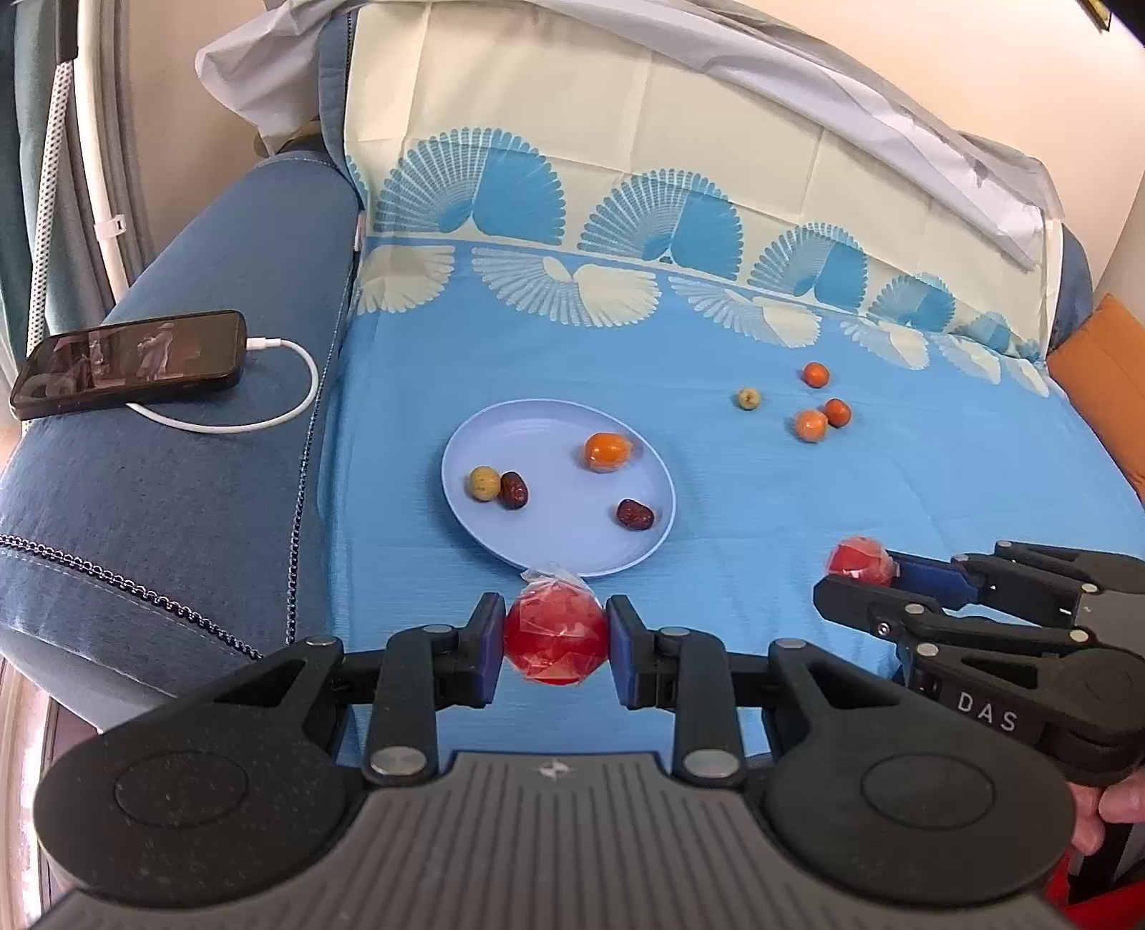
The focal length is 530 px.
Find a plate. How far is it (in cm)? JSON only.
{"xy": [566, 524], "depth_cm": 43.9}
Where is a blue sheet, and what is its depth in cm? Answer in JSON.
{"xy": [948, 463], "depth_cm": 62.1}
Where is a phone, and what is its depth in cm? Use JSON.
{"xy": [172, 356], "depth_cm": 24.8}
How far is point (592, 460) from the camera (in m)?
0.476
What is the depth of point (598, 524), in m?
0.444
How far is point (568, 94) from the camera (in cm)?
58.4
